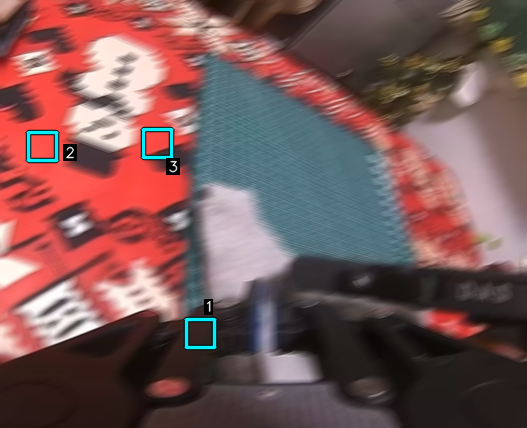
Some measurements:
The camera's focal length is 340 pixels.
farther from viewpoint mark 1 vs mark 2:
mark 2
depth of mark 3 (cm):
22.9
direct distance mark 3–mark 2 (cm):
8.3
